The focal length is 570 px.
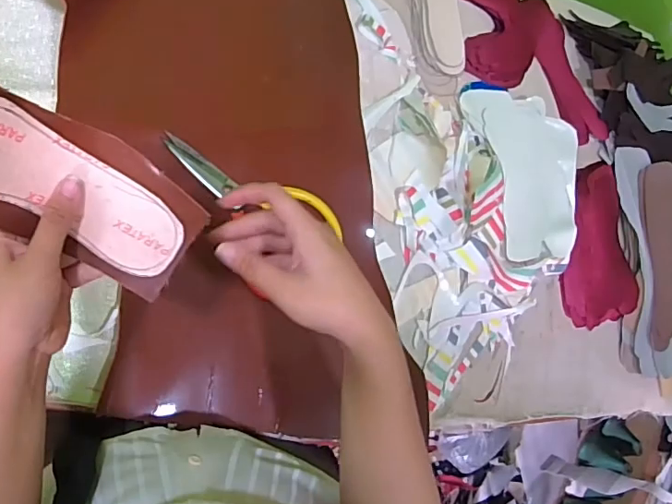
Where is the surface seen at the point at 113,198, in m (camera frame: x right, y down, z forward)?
(-0.135, -0.032, 0.327)

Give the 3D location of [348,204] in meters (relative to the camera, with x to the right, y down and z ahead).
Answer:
(0.013, -0.049, 0.594)

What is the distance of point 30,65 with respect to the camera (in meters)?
0.517

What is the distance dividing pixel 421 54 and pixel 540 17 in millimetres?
255

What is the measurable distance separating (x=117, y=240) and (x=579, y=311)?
594 mm

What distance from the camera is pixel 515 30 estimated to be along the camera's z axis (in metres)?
0.738

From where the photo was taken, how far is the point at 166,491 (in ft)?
1.247

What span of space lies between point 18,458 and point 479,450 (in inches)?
45.49

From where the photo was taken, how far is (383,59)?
2.177ft

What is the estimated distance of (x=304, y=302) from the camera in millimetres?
373

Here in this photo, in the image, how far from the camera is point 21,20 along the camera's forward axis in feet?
1.699

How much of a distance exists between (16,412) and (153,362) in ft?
0.689

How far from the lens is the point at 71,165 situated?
0.310m

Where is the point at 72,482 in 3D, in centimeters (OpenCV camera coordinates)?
(-19.0, 18.8, 38.7)

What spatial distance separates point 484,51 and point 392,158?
0.716 feet

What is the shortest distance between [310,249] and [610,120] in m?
0.588

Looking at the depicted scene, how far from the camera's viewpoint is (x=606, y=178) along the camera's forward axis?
0.738 metres

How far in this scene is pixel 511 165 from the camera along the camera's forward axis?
67.2cm
